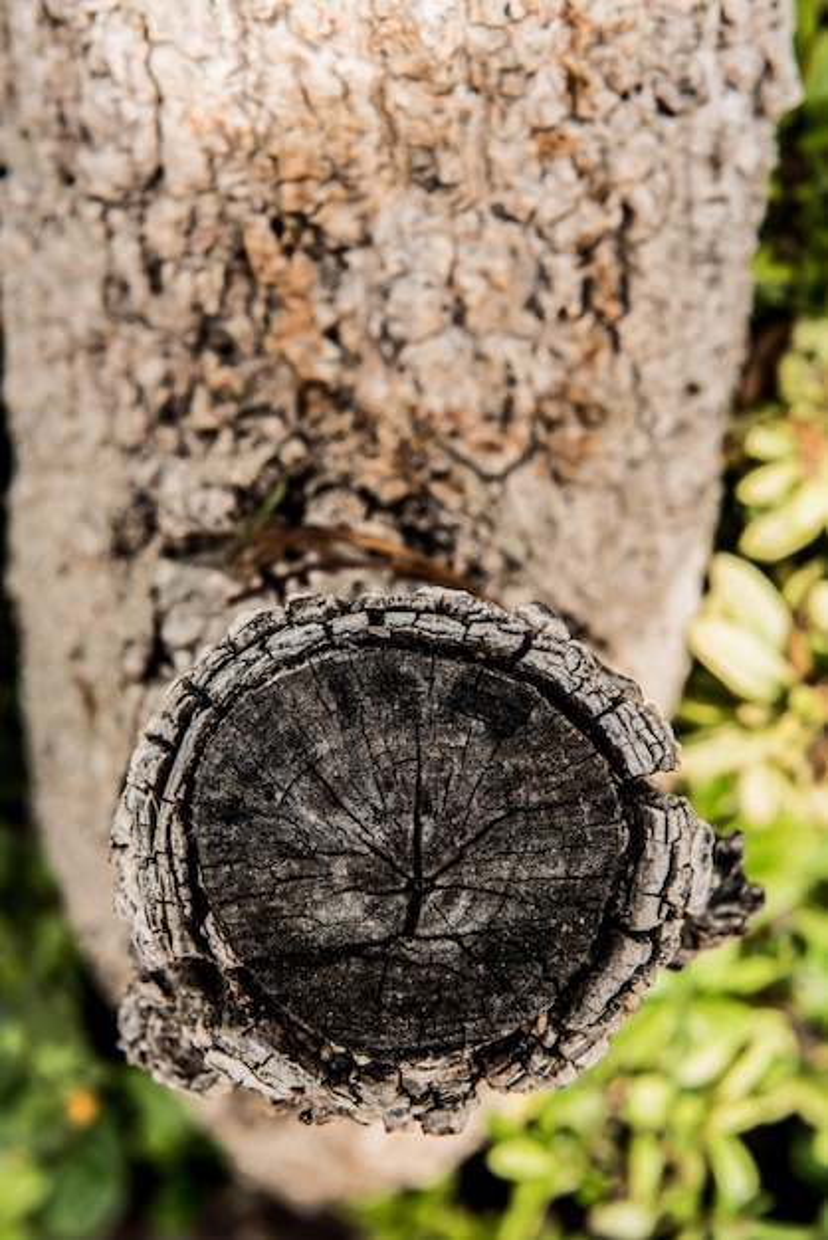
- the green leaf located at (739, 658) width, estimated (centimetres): 1.9
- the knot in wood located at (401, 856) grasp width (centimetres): 11.3
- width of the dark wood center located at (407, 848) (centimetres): 8.6
